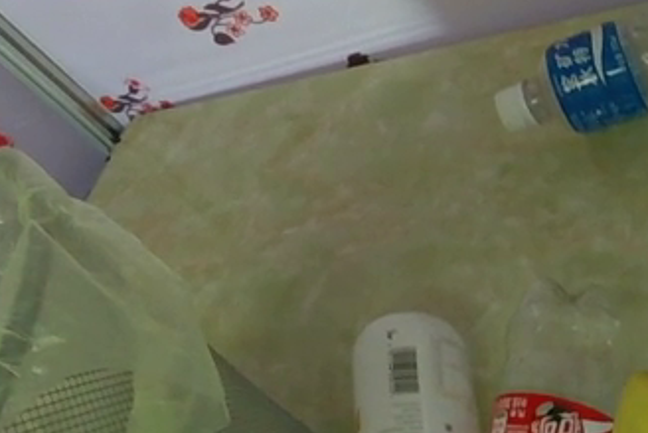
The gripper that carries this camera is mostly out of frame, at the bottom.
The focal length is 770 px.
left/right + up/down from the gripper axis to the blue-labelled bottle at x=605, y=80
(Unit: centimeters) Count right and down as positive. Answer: [22.1, 10.5]
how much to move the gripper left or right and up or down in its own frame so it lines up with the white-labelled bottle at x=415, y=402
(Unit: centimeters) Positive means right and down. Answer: [8.8, 23.1]
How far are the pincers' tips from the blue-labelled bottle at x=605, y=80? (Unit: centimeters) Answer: 44.4
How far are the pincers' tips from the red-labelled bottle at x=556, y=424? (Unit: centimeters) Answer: 31.5
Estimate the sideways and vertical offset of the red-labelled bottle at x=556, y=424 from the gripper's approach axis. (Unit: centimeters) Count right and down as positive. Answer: [14.2, 20.4]
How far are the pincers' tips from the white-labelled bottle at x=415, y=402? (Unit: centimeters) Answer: 33.9
